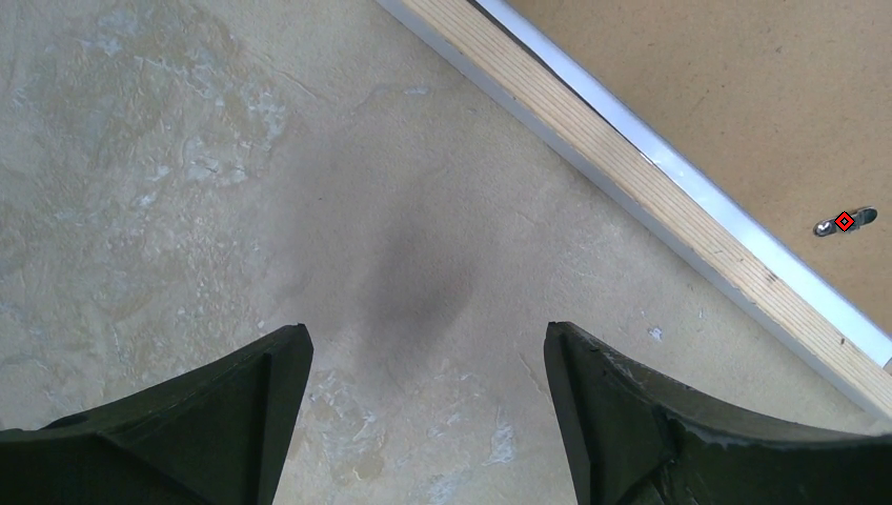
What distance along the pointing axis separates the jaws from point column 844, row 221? 6.9 cm
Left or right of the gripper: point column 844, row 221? Right
